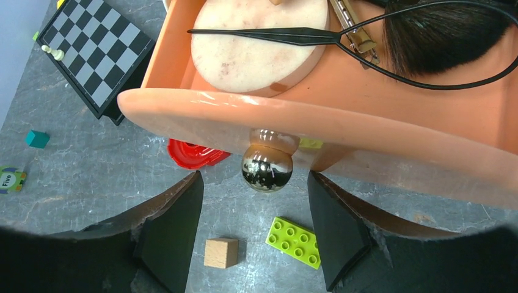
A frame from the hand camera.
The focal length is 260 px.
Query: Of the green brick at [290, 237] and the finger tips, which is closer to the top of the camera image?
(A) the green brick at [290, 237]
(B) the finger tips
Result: (B)
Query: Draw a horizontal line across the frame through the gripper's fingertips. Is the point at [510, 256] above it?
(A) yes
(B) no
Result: (B)
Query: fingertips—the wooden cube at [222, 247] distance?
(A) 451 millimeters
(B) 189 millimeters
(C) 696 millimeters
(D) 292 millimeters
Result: (B)
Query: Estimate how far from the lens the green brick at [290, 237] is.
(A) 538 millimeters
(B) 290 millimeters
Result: (B)
